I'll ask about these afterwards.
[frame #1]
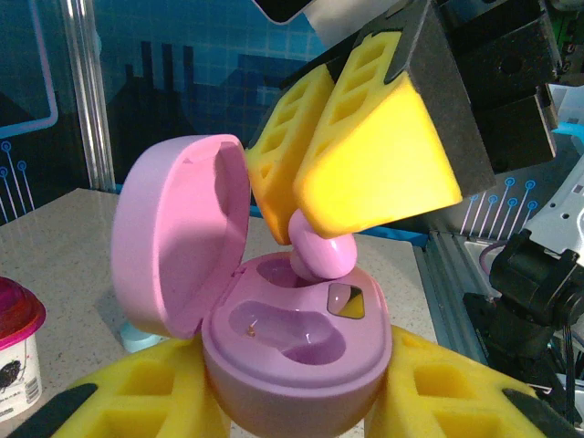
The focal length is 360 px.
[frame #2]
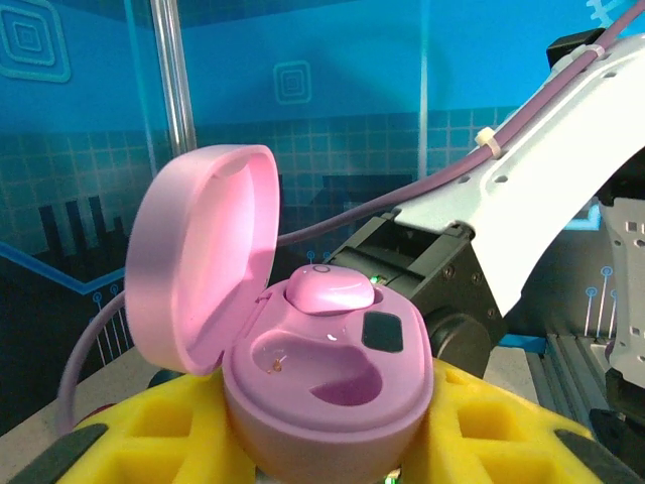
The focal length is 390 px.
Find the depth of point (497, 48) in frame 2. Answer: About 62.9 centimetres
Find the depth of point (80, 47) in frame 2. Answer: About 63.5 centimetres
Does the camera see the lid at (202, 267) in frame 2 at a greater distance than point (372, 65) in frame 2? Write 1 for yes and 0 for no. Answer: 0
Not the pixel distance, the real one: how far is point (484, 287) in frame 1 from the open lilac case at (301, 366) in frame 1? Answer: About 58.8 centimetres
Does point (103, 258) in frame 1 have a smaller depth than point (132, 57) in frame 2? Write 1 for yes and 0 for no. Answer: 1
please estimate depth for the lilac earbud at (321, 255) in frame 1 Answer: About 8.7 centimetres
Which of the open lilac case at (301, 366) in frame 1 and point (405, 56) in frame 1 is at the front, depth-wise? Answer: The open lilac case at (301, 366) in frame 1
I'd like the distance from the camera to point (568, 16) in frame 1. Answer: About 18.1 centimetres
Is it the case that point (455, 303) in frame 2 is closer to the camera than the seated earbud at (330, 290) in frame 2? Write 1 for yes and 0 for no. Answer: 0
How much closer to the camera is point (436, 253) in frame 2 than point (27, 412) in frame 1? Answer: 15.4 centimetres
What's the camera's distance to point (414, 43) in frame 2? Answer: About 66.5 centimetres
